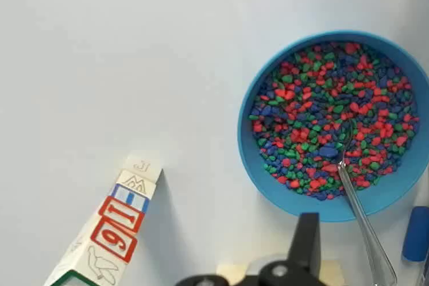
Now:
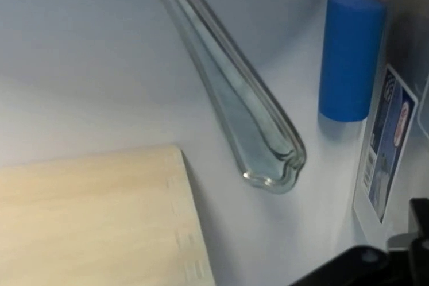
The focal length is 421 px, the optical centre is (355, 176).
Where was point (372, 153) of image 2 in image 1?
[423, 277]
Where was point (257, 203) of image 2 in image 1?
out of view
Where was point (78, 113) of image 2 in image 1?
hidden
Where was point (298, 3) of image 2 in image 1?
[399, 208]
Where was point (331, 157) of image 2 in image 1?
[405, 275]
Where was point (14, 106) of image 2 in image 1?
[285, 240]
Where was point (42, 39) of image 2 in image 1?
hidden
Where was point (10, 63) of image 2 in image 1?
[290, 225]
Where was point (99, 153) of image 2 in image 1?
hidden
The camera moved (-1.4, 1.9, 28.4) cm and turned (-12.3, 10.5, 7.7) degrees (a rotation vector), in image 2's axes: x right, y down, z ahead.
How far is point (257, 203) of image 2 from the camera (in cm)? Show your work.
In image 1: out of view, so can't triangulate
Estimated depth ≈ 28.3 cm
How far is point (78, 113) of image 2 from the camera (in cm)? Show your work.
In image 1: hidden, so can't triangulate
Estimated depth ≈ 20.4 cm
